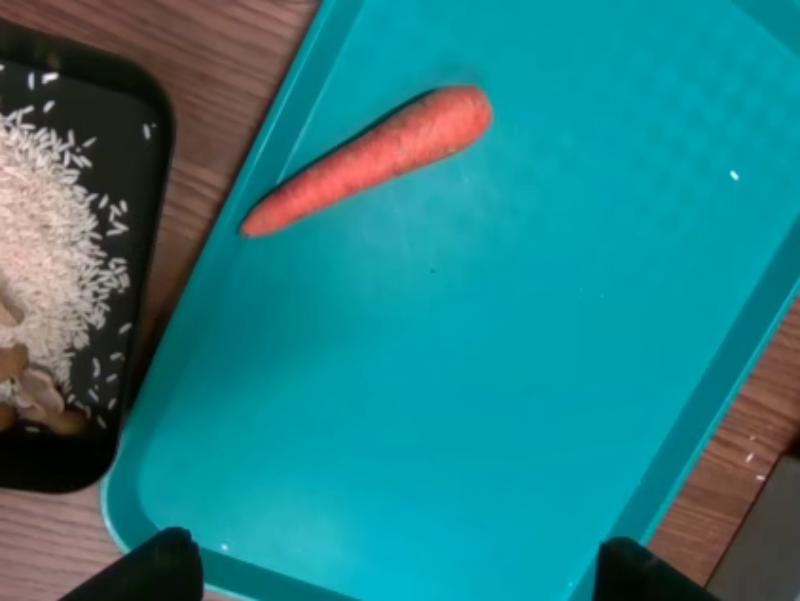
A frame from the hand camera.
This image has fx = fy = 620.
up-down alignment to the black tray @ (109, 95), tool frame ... up by 2 inches
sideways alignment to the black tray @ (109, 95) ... left by 5 inches
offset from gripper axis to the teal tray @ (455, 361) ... right by 1 inch; down by 3 inches
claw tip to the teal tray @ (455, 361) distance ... 10 inches
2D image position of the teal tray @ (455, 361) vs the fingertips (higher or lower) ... higher
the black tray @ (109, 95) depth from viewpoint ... 11 inches
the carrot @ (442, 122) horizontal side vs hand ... right
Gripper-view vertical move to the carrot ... up
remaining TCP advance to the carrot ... 9 inches
